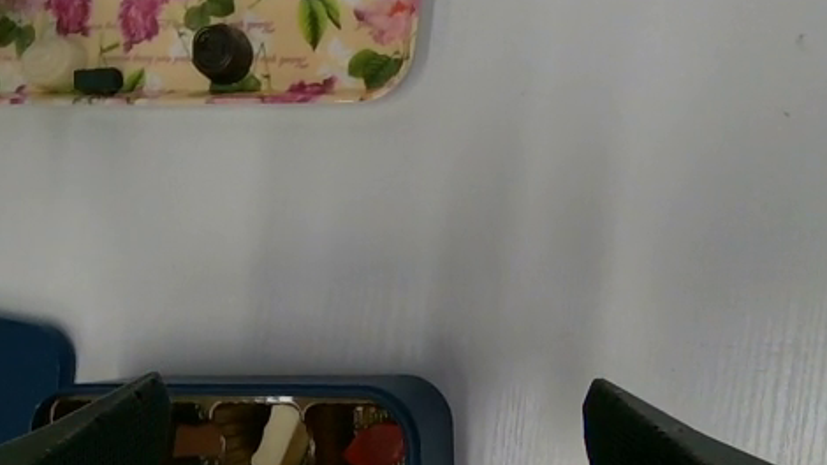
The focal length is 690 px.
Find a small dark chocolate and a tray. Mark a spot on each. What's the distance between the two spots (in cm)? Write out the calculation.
Small dark chocolate: pixel (220, 46), depth ≈ 32.5 cm
Tray: pixel (326, 7), depth ≈ 32.4 cm
Difference in the image plane ≈ 5.3 cm
Depth difference = 32.5 - 32.4 = 0.1 cm
Distance = √(difference in the image plane² + depth difference²) = √(5.3² + 0.1²) = 5.3 cm
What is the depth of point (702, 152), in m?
0.274
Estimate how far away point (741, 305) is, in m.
0.269
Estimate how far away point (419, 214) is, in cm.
31.2
